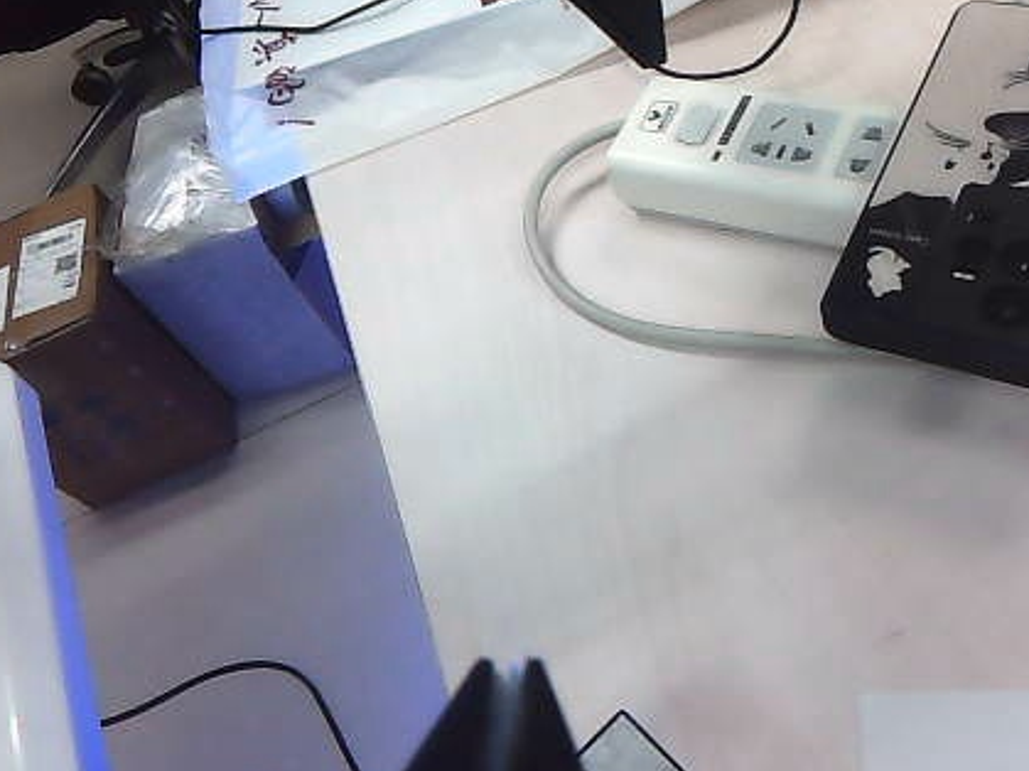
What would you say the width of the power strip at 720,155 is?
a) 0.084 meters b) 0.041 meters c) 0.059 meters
c

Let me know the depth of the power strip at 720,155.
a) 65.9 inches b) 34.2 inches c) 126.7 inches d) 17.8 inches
d

